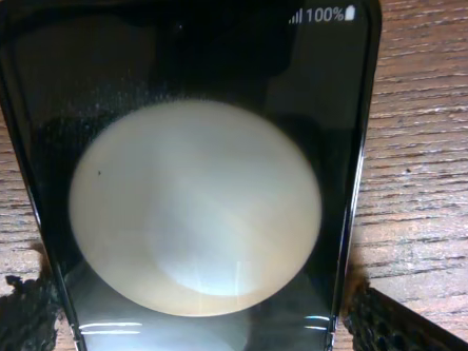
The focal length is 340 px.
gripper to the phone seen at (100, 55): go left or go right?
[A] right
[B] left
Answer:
B
